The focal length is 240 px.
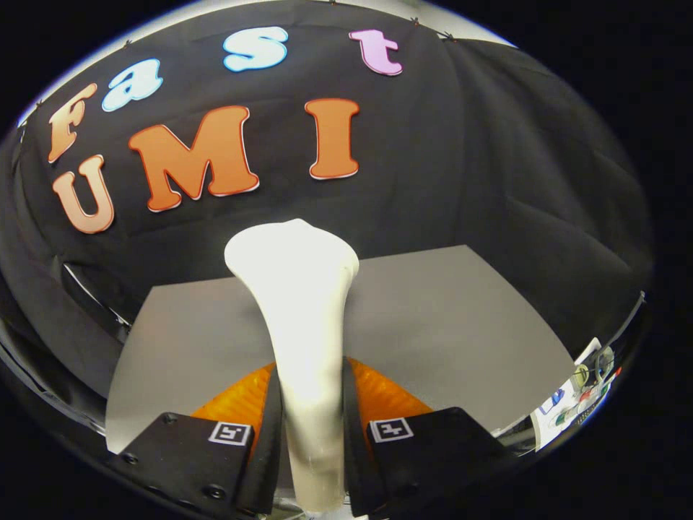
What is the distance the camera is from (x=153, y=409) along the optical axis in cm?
12.1

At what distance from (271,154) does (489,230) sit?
94.8 cm

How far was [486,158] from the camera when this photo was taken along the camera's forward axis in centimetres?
79.7

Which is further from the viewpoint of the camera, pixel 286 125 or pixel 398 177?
pixel 398 177

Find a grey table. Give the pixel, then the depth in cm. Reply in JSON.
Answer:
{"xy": [457, 326], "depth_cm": 24.4}

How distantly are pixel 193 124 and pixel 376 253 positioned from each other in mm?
928

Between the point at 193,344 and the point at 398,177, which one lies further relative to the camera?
the point at 398,177

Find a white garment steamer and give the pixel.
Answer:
(299,318)

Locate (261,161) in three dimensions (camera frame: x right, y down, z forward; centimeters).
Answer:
(-25.8, -36.6, 66.0)

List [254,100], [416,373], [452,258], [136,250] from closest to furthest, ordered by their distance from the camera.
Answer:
[416,373], [452,258], [254,100], [136,250]

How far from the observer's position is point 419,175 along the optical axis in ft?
2.943

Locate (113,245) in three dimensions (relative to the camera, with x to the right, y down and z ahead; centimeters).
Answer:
(-83.7, -7.8, 54.4)

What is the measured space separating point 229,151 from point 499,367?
0.839 m

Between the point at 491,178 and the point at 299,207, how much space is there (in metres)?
0.824

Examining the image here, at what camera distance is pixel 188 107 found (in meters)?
0.446

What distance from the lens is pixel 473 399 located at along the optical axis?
16.3 cm

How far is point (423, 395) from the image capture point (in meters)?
0.175

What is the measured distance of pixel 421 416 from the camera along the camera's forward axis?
68mm

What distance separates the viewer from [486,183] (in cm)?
85.6
